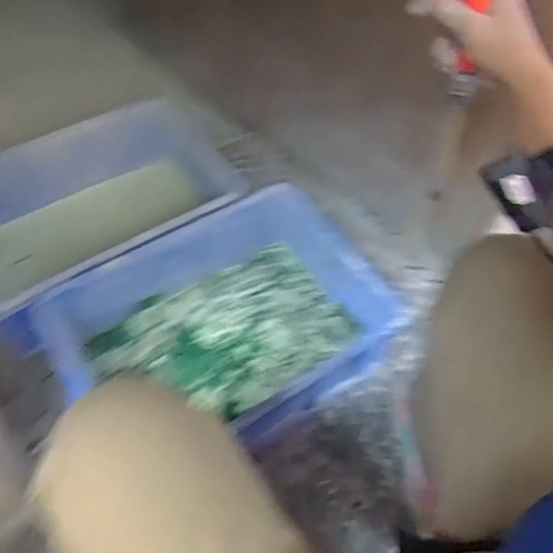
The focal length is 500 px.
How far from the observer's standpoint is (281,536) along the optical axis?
433mm

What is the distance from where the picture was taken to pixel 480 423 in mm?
515

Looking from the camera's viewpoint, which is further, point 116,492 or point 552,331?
point 552,331

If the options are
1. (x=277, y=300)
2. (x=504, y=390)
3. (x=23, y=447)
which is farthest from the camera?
(x=277, y=300)

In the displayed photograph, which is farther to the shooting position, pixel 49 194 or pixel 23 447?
pixel 49 194

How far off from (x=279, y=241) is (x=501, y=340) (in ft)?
1.846

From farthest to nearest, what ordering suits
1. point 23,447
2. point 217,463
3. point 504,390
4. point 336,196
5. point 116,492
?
1. point 336,196
2. point 23,447
3. point 504,390
4. point 217,463
5. point 116,492

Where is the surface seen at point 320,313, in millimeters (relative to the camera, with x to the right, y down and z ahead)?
(82, 67, 945)

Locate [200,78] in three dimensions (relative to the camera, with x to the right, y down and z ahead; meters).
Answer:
(-0.230, -0.601, 1.481)

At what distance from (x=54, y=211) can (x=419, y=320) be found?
75.8 cm

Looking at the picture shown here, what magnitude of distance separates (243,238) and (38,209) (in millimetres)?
444

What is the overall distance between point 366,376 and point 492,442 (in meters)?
0.388

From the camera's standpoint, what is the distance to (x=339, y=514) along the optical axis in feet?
2.550

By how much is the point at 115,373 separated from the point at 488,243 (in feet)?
2.047

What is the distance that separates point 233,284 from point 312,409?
281mm

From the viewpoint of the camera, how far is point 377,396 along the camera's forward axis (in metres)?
0.881

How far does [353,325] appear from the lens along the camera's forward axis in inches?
36.21

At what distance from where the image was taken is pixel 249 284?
3.238 feet

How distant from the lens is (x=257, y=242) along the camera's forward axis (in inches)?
39.16

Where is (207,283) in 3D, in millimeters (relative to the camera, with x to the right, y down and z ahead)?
(-133, 11, 975)

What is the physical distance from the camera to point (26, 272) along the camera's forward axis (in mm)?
1051

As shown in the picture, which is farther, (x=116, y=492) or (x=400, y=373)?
(x=400, y=373)

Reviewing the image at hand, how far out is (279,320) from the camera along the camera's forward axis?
0.939 metres
